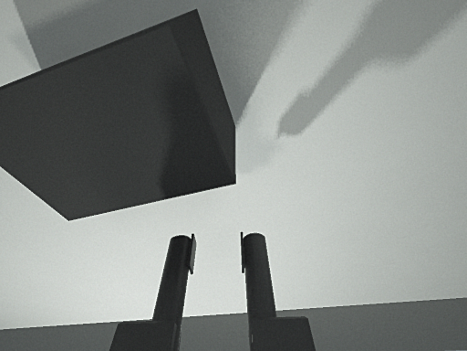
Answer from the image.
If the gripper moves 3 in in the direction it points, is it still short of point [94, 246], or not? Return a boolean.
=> False
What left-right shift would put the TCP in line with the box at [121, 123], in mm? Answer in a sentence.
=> In the left-right direction, the box at [121, 123] is displaced from the claw by 29 mm left.
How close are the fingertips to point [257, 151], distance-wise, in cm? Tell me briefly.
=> The separation between the fingertips and point [257, 151] measures 6.0 cm.
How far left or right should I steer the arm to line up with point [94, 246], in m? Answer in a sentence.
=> Centering the tool tip on point [94, 246] calls for a sideways translation of 0.130 m left.
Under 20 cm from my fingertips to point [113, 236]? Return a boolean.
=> True
